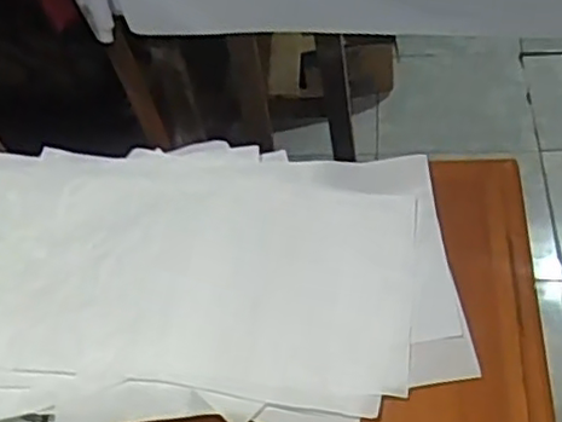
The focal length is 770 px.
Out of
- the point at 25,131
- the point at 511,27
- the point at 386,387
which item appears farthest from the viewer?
the point at 25,131

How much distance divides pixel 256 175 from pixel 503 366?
29.9cm

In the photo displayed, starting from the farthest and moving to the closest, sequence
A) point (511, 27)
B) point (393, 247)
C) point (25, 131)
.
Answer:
point (25, 131)
point (511, 27)
point (393, 247)

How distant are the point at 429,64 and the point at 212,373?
1.515 metres

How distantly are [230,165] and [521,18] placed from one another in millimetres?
446

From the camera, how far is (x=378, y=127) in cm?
183.3

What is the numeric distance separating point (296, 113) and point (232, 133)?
0.154 meters

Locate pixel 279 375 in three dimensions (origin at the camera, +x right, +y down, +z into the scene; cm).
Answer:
(0.0, 13.3, 62.2)

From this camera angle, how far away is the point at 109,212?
747 millimetres

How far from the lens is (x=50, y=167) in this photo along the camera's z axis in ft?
2.617

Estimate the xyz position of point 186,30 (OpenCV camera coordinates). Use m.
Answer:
(-0.124, -0.240, 1.050)

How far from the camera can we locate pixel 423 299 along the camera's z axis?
2.173 feet

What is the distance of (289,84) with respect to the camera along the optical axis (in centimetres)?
166.9

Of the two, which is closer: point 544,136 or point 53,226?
point 53,226

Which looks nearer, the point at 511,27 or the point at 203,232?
the point at 203,232

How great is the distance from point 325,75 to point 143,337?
111.3 centimetres

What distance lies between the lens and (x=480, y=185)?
2.470 ft

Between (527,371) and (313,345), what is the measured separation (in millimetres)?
179

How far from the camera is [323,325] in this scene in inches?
25.67

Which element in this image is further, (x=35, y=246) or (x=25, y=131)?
(x=25, y=131)

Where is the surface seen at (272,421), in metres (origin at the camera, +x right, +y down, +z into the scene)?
(-0.006, 0.166, 0.606)

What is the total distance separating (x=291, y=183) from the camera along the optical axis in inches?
29.48

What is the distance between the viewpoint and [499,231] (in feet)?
2.331
